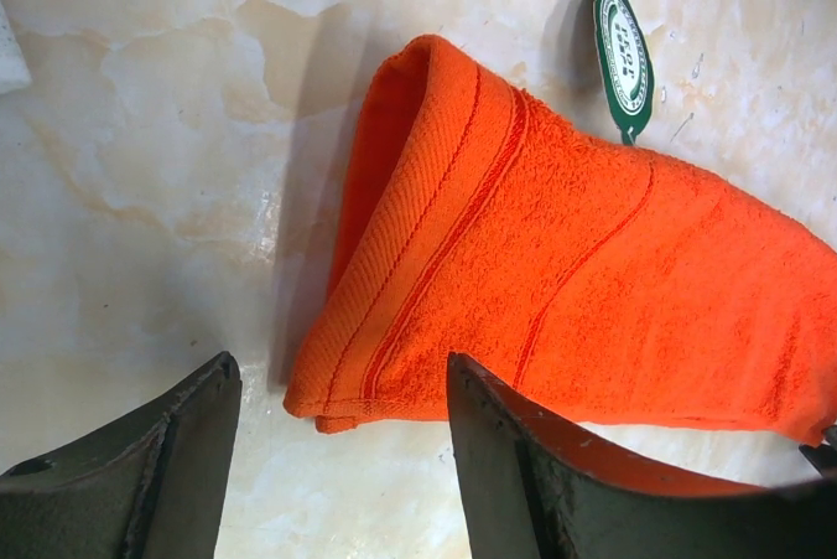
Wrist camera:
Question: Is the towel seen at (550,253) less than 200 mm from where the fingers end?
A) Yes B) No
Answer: A

